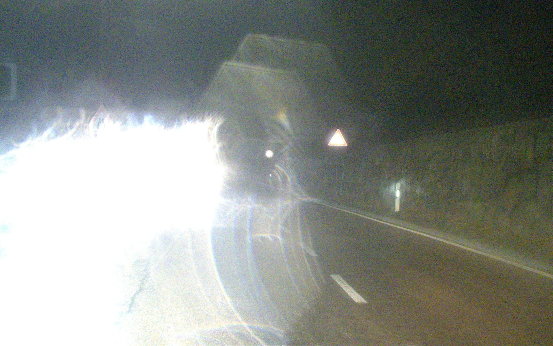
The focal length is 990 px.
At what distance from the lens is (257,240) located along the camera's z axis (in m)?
21.3

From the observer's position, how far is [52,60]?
24.9m

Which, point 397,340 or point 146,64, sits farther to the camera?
point 146,64

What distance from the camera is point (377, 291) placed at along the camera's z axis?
12.4 meters

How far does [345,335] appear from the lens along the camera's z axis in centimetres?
925

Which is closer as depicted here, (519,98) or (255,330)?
(255,330)

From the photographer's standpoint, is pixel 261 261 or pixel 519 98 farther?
pixel 519 98

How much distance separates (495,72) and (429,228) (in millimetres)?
12087

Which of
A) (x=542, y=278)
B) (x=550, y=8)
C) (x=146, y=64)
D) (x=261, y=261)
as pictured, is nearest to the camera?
(x=542, y=278)

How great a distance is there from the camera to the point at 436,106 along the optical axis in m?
44.2

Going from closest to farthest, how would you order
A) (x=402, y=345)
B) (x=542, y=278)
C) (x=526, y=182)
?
(x=402, y=345)
(x=542, y=278)
(x=526, y=182)

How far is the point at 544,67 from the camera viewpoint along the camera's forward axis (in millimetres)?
30544

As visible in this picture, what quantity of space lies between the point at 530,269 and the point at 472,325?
5836 mm

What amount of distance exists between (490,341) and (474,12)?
29423mm

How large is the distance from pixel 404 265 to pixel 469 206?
28.2 ft

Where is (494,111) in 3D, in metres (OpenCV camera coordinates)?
(8.07, -2.11, 36.20)

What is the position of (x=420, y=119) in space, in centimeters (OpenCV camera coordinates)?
(698, -237, 4727)

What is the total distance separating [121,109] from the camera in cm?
2524

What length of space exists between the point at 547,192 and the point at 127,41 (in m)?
11.6

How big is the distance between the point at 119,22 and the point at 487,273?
13.6 meters

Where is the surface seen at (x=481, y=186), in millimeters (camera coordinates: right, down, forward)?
(4919, 404, 23438)

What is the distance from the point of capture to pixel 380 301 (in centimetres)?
1146

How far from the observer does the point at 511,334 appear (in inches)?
365
